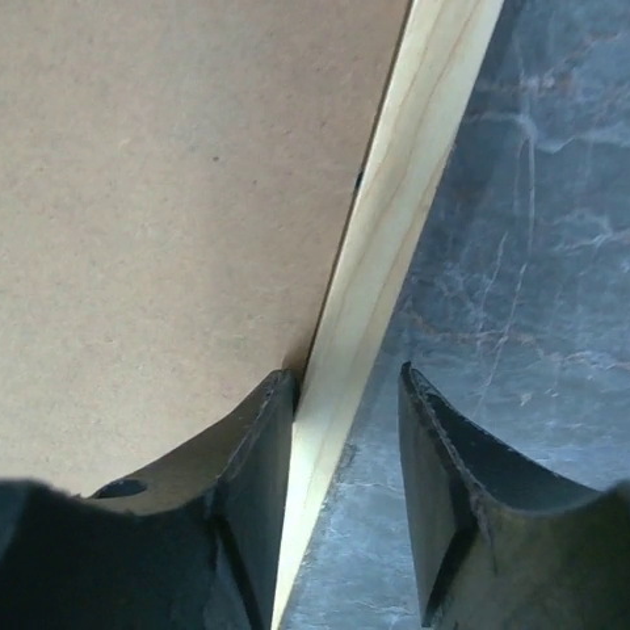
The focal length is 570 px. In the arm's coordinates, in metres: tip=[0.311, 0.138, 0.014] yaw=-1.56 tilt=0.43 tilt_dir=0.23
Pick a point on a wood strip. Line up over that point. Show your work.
Wood strip: at (449, 29)
Going straight down, the gripper lands at: (347, 368)
Gap right in the picture ≈ 0.021 m
Gap up in the picture ≈ 0.084 m
Picture right, in the arm's axes = (cos(yaw), sin(yaw)) = (cos(-1.56), sin(-1.56)) = (0.011, -1.000)
Picture up, in the arm's axes = (-sin(yaw), cos(yaw)) = (1.000, 0.011)
Move = gap right × picture right + gap up × picture up = 0.021 × (0.011, -1.000) + 0.084 × (1.000, 0.011) = (0.084, -0.020) m
Goal = tip + move = (0.311, 0.138) + (0.084, -0.020) = (0.395, 0.118) m
Distance to move = √(0.084² + (-0.020)²) = 0.086 m
Lined up before moving (within 0.02 m)? 0.086 ≥ 0.02, so no
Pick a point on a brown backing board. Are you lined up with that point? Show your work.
Brown backing board: at (82, 160)
Going straight down, the gripper lands at: (347, 368)
Gap right in the picture ≈ -0.060 m
Gap up in the picture ≈ 0.056 m
Picture right, in the arm's axes = (cos(yaw), sin(yaw)) = (cos(-1.56), sin(-1.56)) = (0.011, -1.000)
Picture up, in the arm's axes = (-sin(yaw), cos(yaw)) = (1.000, 0.011)
Move = gap right × picture right + gap up × picture up = -0.060 × (0.011, -1.000) + 0.056 × (1.000, 0.011) = (0.055, 0.061) m
Goal = tip + move = (0.311, 0.138) + (0.055, 0.061) = (0.366, 0.199) m
Distance to move = √(0.055² + 0.061²) = 0.082 m
Lined up (within 0.02 m)? 0.082 ≥ 0.02, so no
